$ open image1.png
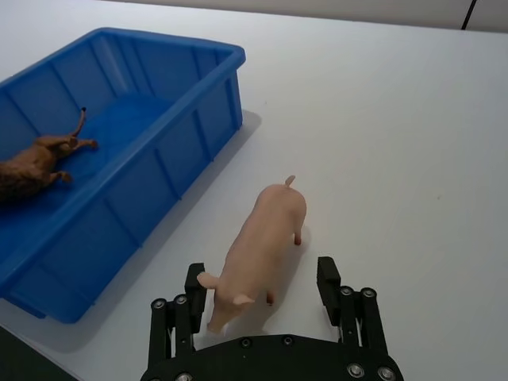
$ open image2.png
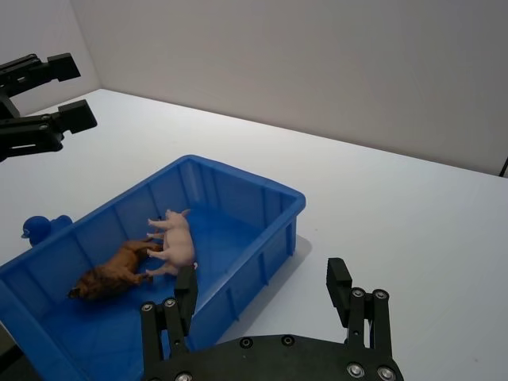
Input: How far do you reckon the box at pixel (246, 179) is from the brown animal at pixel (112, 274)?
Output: roughly 16.9 cm
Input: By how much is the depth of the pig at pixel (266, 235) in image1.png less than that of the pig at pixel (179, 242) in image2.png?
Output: 16.9 cm
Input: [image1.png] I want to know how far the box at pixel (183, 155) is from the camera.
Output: roughly 23.6 cm
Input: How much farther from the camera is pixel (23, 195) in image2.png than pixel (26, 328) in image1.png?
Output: 29.3 cm
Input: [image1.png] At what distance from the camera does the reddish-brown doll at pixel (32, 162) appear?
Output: roughly 25.6 cm
